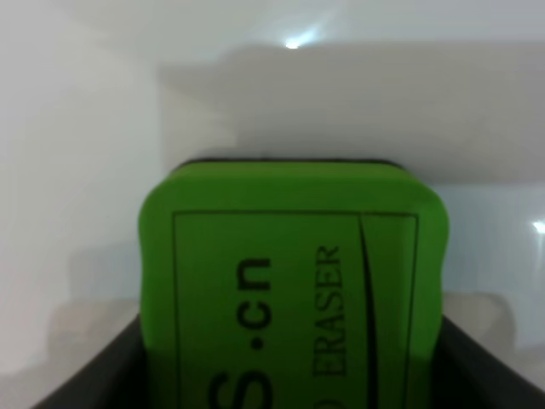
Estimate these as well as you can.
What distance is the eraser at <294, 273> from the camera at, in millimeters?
Roughly 95 mm
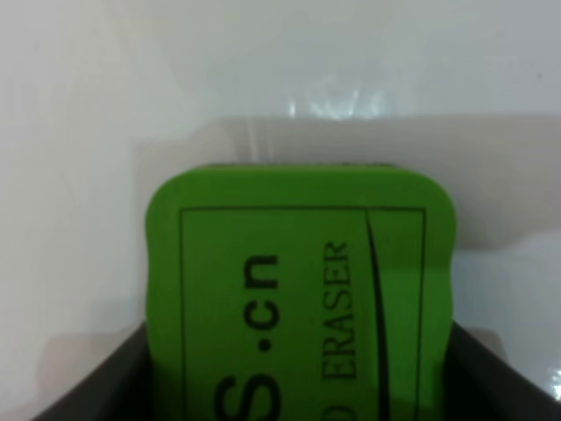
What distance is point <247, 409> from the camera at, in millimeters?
Roughly 99 mm
